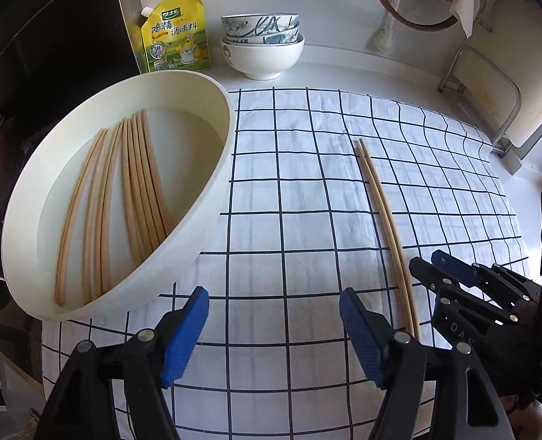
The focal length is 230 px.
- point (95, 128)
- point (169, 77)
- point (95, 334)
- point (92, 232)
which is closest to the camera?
point (95, 334)

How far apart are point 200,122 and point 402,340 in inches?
10.66

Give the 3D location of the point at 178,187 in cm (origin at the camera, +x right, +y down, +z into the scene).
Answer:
(-8.4, -3.0, 19.8)

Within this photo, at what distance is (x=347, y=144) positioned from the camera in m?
0.261

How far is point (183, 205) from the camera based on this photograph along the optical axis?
0.188m

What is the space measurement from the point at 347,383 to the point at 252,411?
78 millimetres

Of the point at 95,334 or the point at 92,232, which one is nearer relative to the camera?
the point at 95,334

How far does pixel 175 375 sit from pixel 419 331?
0.200 meters

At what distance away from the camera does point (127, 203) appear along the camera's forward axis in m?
0.186

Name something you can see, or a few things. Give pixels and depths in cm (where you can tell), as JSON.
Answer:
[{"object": "yellow seasoning pouch", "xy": [175, 35]}, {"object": "checked cloth", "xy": [312, 190], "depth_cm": 22.6}]

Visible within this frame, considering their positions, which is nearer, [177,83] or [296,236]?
[296,236]

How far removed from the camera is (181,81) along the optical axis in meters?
0.218

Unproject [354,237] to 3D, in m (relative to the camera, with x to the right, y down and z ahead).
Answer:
(0.077, 0.016, 0.203)

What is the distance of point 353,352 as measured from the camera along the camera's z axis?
15.4 cm

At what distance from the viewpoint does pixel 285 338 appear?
16.1 cm

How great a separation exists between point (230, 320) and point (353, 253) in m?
0.120

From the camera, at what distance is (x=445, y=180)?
24.5 cm

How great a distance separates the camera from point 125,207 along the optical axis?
18.8 centimetres
